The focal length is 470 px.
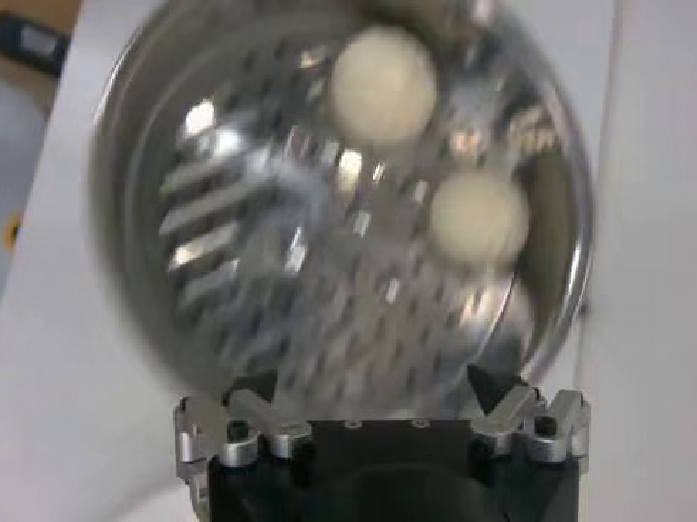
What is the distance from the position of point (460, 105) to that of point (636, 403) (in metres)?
0.369

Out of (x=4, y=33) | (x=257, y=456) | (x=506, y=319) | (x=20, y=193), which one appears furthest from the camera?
(x=4, y=33)

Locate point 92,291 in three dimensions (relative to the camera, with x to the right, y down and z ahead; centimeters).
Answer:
(-23.0, 2.7, 42.1)

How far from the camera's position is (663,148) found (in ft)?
1.699

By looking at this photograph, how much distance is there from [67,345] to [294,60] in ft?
1.020

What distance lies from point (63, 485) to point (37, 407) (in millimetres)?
71

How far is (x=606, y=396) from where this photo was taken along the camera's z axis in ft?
1.638

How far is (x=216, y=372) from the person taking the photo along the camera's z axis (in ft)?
0.954

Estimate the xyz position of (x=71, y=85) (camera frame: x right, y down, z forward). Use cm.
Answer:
(-25.5, -16.2, 43.4)

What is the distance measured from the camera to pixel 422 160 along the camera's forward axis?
13.84 inches

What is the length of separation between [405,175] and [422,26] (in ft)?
0.339

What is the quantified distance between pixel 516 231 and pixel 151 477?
0.375m

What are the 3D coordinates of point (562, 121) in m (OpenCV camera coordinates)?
(0.147, -0.096, 0.319)

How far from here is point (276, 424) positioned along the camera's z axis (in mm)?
154

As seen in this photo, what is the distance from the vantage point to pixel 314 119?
0.334m

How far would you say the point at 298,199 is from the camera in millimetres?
325

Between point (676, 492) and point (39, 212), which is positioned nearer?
point (39, 212)

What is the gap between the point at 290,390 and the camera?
0.311 meters

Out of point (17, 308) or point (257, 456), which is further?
point (17, 308)

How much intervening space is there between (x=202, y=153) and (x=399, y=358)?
0.194 meters

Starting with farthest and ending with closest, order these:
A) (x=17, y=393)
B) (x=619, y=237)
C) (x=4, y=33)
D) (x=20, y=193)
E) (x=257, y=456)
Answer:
1. (x=4, y=33)
2. (x=20, y=193)
3. (x=619, y=237)
4. (x=17, y=393)
5. (x=257, y=456)

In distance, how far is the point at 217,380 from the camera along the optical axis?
0.285 metres

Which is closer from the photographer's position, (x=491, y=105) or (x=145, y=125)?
(x=145, y=125)
